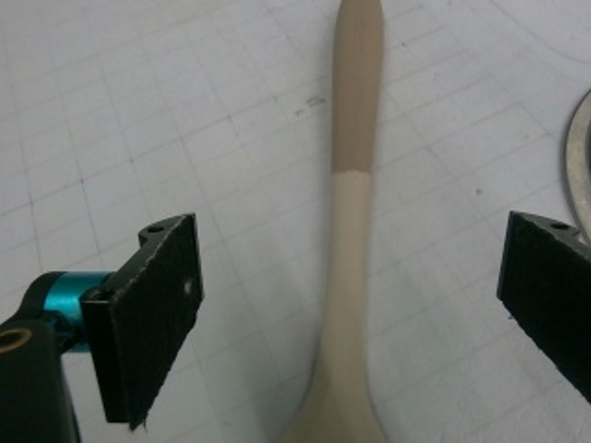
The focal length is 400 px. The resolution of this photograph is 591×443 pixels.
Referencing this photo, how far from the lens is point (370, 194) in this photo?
15.9 cm

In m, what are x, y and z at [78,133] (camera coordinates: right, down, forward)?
(-0.105, -0.042, 0.196)

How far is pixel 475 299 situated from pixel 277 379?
0.072m

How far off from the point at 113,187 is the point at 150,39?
0.094 m

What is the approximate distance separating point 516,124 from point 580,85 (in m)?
0.037

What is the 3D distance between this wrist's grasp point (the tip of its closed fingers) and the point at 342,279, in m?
0.035

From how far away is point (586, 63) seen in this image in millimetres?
174

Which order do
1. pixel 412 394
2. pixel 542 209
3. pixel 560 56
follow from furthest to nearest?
1. pixel 560 56
2. pixel 542 209
3. pixel 412 394

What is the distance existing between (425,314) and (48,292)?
110 millimetres

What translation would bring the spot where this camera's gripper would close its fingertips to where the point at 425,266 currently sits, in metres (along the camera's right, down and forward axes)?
(0.034, 0.008, 0.031)

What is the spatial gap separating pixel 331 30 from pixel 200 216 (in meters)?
0.119

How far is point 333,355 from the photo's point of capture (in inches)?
5.22

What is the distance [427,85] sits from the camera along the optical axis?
180 mm

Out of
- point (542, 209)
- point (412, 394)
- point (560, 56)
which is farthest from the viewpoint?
point (560, 56)

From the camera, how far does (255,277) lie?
0.493 ft

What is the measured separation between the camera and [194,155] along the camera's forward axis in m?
0.180

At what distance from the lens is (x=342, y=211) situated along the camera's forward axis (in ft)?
0.515

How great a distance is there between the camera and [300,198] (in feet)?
0.535

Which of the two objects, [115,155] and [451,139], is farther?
[115,155]

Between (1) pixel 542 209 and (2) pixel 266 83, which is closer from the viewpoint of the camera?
(1) pixel 542 209

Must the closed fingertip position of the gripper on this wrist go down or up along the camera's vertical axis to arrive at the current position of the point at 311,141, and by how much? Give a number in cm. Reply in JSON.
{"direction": "up", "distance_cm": 4.3}

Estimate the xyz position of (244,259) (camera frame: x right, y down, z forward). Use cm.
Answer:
(-1.9, 1.4, 15.4)

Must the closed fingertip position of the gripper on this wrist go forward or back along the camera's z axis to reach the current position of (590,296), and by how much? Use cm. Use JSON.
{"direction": "back", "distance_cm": 4.5}

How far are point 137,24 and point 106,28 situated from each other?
1.9 cm

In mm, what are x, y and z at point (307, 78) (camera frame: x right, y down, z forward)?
(6, -69, 192)

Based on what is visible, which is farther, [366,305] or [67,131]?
[67,131]

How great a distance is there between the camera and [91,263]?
0.164 meters
